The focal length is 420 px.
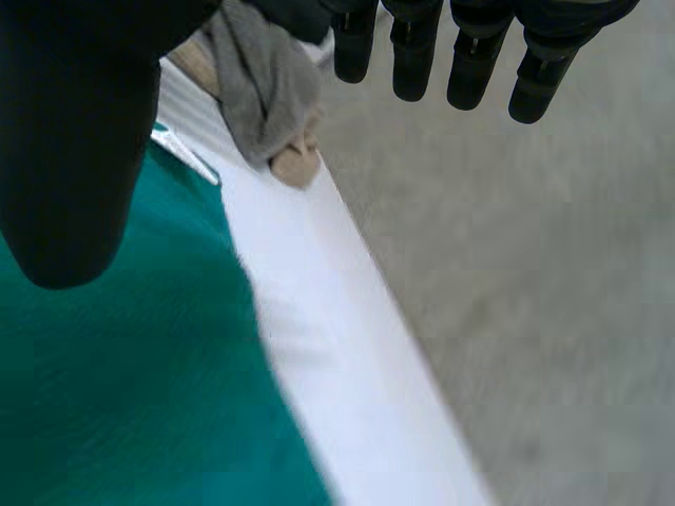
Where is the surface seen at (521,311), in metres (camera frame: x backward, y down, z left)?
(-0.562, 0.084, -0.255)

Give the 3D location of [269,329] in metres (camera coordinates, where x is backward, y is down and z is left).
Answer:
(-0.306, 0.059, 0.047)

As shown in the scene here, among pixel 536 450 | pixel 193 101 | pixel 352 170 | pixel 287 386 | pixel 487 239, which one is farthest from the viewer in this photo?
pixel 352 170

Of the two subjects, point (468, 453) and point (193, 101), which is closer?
point (193, 101)

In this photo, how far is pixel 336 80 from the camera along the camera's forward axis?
0.838m

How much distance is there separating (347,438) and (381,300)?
0.985 ft

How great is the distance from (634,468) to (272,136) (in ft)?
1.790

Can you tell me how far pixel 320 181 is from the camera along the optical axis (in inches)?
26.39

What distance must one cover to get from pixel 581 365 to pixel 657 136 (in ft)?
1.023

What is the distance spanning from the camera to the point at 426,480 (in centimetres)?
38.9

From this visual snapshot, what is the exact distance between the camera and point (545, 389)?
1.723 feet

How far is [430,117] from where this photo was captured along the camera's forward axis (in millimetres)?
708

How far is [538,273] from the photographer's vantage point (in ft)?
1.848

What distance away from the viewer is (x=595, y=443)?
1.596 ft

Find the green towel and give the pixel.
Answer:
[128,391]

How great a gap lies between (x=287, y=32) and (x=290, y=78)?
10.2 cm

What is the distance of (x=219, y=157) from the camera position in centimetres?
40.0

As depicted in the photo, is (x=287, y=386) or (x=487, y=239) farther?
(x=487, y=239)
